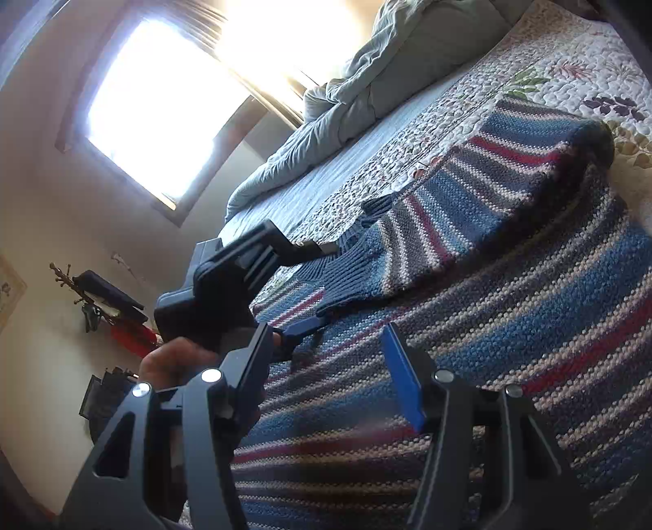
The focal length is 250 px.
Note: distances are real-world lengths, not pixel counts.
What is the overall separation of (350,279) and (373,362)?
11.0 cm

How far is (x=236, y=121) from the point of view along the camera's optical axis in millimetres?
1582

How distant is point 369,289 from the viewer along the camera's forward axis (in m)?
0.235

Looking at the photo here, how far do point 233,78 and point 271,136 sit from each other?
21.81 inches

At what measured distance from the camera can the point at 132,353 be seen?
5.514 ft

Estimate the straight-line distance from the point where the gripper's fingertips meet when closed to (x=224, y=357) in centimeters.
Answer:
8.6

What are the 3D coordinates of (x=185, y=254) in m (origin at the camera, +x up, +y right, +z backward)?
(0.131, -1.407, -2.190)

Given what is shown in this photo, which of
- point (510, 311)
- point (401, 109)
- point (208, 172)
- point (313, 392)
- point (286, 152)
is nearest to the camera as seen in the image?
point (510, 311)

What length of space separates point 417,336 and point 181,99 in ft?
7.450

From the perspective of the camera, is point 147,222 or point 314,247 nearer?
point 314,247

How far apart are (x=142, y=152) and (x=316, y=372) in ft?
8.000

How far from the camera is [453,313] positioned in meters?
0.155

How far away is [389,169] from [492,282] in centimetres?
30.6

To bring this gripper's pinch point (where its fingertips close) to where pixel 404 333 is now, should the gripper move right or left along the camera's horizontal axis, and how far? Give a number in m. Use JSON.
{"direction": "right", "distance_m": 0.056}

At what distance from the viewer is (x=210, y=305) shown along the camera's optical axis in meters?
0.172

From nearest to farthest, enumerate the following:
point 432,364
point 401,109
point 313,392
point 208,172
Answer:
point 432,364 → point 313,392 → point 401,109 → point 208,172

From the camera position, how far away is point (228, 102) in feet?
5.013

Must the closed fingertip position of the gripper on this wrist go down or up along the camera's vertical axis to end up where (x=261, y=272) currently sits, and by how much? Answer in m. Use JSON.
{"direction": "up", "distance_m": 0.033}

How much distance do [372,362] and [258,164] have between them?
1912 millimetres

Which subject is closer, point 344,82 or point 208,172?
point 344,82

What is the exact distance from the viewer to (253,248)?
0.188m

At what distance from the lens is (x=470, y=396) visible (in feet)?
0.207

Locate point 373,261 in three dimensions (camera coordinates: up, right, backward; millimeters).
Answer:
(7, 48, -262)

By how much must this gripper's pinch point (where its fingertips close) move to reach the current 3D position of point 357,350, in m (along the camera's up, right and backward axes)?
(-0.034, 0.025, -0.076)

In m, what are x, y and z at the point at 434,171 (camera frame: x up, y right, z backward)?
(0.117, 0.129, -0.268)

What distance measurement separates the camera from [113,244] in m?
1.950

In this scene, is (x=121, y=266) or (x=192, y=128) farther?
(x=121, y=266)
